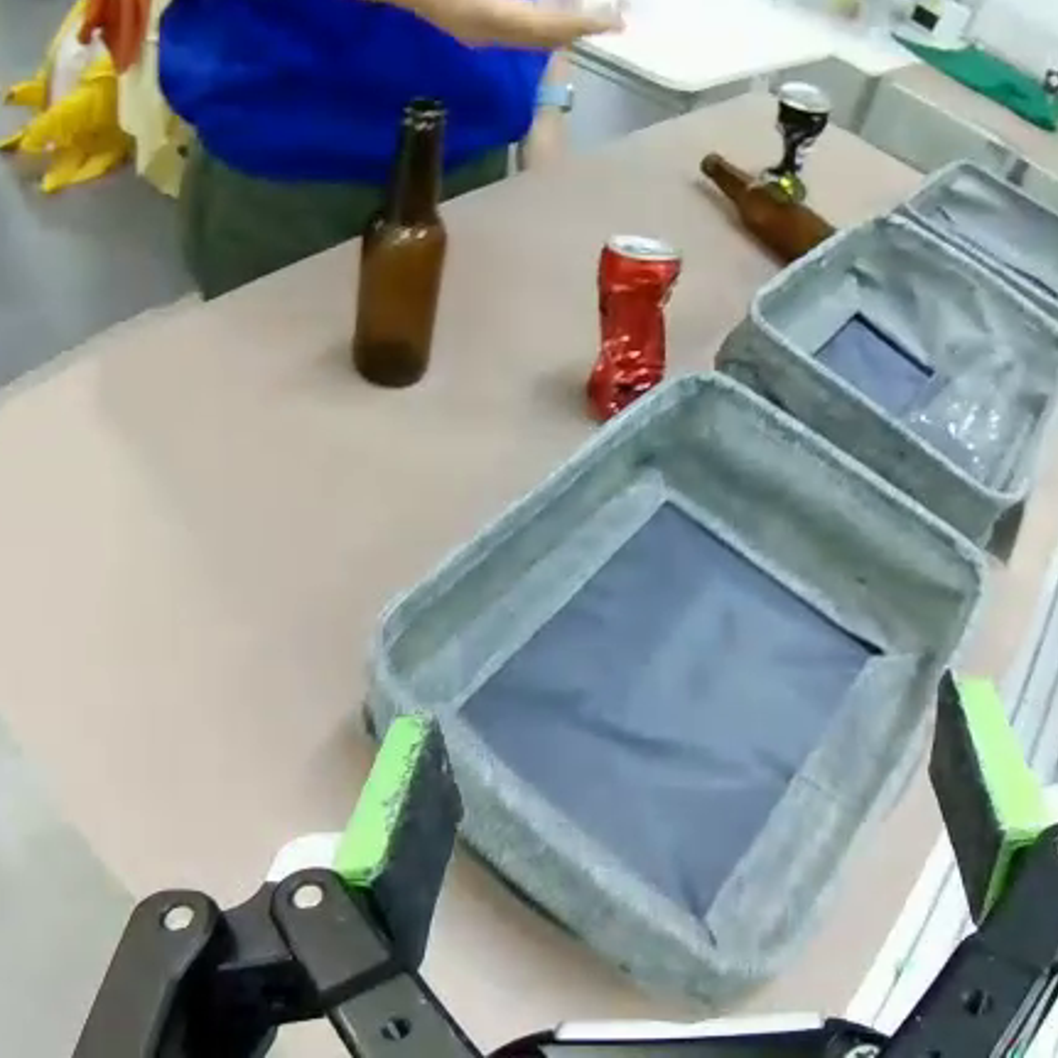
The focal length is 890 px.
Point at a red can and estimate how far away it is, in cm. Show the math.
Position in the image: (632, 325)
Edge pixels: (600, 325), (663, 331)
Span in pixels = sqrt((663 - 600)**2 + (331 - 325)**2) = 63 px
Actual span ~ 4.1 cm
Distance from the camera = focal length * actual span / span in pixels = 890 * 4.1 / 63 = 57.9 cm
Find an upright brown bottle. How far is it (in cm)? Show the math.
Position in the image: (403, 249)
Edge pixels: (364, 237), (445, 247)
Span in pixels = sqrt((445 - 364)**2 + (247 - 237)**2) = 82 px
Actual span ~ 5.0 cm
Distance from the camera = focal length * actual span / span in pixels = 890 * 5.0 / 82 = 54.3 cm
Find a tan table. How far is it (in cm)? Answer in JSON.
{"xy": [116, 519], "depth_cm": 47.6}
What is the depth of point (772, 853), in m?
0.40
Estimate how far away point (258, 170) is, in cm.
74.5
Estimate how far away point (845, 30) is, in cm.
197.5
